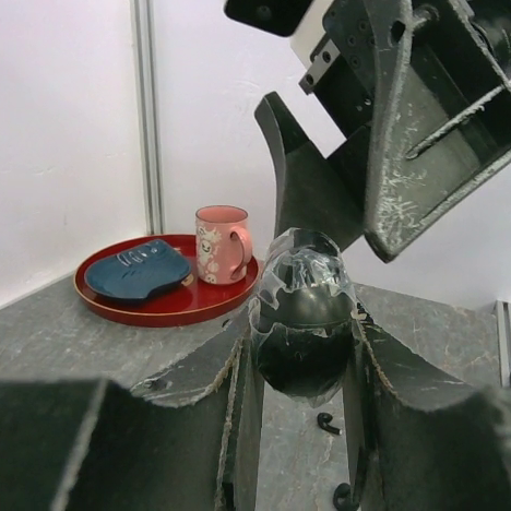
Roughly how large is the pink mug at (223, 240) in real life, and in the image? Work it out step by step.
True size ≈ 13.7 cm
Opposite edges: (223, 205), (225, 284)
Size in pixels = √((225 - 223)² + (284 - 205)²) = 79 px
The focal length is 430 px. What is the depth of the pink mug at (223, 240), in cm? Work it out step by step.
Distance = focal length · true size / size in pixels = 430 · 13.7 / 79 = 74.6 cm
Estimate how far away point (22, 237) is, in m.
0.678
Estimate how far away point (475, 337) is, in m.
0.658
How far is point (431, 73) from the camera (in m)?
0.165
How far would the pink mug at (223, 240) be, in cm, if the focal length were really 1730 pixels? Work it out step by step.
Distance = focal length · true size / size in pixels = 1730 · 13.7 / 79 = 300.0 cm
